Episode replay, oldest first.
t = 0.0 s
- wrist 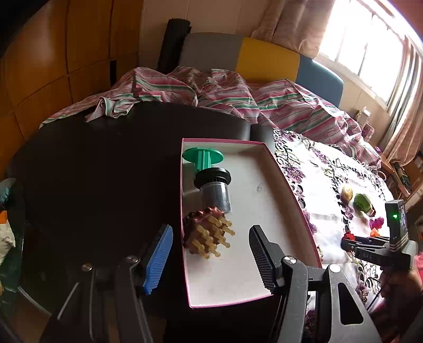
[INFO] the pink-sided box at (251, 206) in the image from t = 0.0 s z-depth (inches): 10.4
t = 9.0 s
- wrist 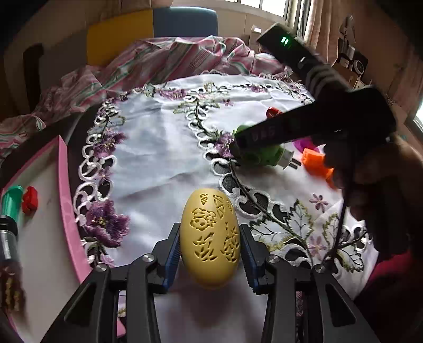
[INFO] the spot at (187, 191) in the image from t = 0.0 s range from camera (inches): 10.7
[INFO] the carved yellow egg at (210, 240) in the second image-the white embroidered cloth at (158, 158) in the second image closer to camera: carved yellow egg
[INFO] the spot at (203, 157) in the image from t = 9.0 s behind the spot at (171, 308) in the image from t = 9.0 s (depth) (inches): 4.2
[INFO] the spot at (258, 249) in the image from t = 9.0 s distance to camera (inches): 3.3
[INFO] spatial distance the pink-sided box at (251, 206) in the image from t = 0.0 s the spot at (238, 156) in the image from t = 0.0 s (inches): 5.1
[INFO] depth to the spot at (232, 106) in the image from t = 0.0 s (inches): 22.5
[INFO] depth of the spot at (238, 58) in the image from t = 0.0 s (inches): 29.4
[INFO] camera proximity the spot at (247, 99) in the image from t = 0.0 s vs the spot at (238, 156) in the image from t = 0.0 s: spot at (238, 156) in the image from t = 0.0 s
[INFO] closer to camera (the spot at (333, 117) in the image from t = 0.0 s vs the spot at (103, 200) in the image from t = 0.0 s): spot at (103, 200) in the image from t = 0.0 s
